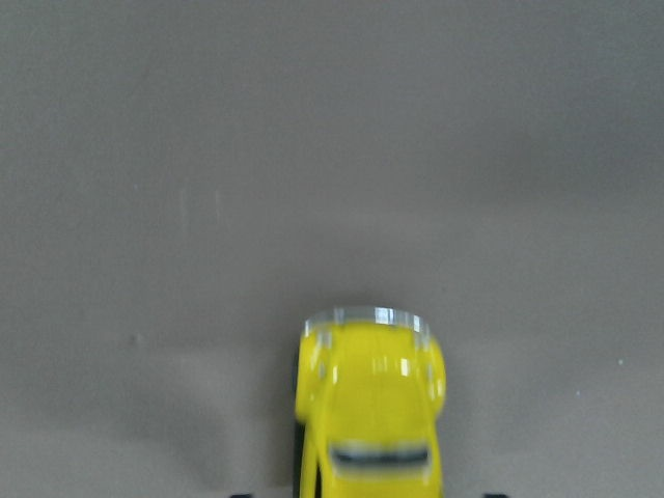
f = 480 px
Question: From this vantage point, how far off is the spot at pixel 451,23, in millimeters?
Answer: ~200 millimeters.

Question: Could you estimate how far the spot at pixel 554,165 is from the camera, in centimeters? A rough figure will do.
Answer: ~20 centimeters.

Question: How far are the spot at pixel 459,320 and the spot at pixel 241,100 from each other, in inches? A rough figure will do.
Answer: ~5 inches.

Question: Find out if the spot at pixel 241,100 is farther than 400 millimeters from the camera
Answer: No.

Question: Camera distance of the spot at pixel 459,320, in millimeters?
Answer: ~191 millimeters.

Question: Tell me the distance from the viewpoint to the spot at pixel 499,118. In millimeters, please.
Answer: ~199 millimeters.

